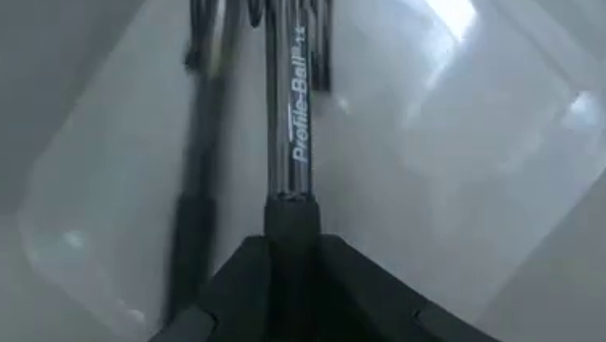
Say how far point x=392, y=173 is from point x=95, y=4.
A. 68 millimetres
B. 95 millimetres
B

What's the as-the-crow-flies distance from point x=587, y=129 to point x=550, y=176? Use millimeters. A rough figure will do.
15 millimetres

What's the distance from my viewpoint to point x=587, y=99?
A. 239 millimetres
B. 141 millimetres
B

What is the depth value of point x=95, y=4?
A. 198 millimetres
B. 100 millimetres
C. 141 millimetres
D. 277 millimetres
C

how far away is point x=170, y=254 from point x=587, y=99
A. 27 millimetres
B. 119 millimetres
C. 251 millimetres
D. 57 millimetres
B

